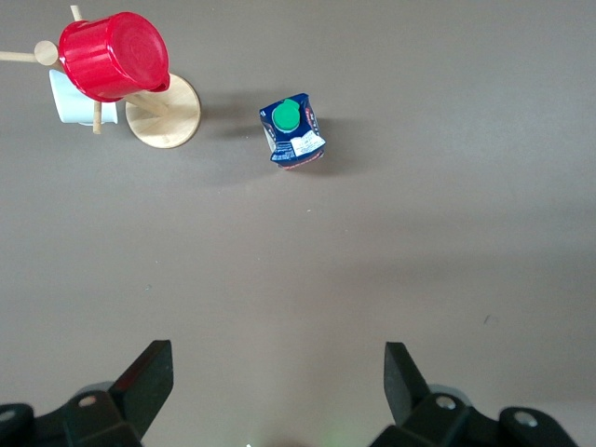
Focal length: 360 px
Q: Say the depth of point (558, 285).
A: 64.7 cm.
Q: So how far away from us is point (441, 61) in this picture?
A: 59.9 cm.
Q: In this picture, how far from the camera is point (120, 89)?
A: 34.1 cm.
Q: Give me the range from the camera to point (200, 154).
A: 61.8 cm.
